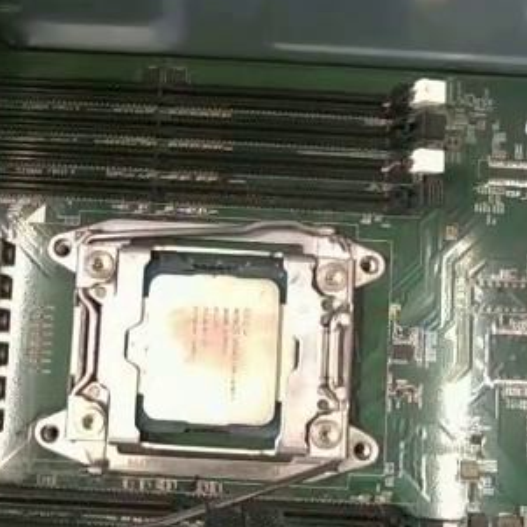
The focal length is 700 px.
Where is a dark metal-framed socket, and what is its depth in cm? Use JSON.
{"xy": [93, 370], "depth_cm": 20.9}
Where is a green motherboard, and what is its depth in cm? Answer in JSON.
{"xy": [487, 352], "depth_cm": 21.5}
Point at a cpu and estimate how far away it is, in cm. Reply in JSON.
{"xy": [210, 331], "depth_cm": 20.7}
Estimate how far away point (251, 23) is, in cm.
20.2
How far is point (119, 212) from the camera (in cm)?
21.8
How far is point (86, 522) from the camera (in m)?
0.208
